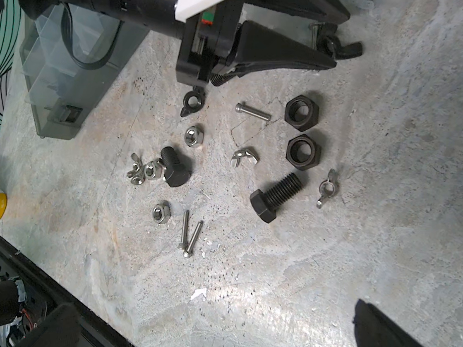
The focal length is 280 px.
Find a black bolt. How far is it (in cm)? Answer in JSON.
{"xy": [269, 199], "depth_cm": 22.2}
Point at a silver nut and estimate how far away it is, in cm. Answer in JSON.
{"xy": [195, 136], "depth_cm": 29.3}
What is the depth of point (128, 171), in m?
0.338
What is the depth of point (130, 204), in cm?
34.8
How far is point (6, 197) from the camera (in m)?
0.580
